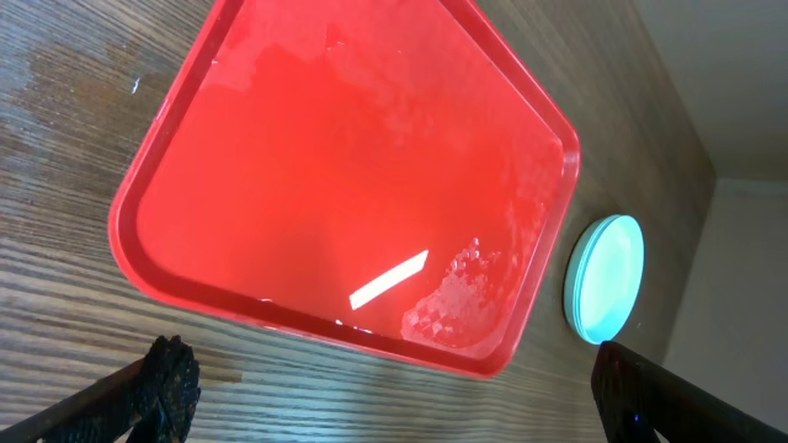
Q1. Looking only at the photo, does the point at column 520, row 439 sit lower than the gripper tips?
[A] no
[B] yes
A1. B

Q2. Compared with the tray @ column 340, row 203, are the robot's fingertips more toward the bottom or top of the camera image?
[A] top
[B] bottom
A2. B

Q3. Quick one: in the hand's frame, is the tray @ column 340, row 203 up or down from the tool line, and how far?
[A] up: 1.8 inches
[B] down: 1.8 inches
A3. B

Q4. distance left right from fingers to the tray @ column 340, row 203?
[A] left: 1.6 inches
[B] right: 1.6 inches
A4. A

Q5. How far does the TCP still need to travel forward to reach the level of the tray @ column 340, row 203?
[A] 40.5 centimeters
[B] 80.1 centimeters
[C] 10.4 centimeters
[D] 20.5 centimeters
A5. D

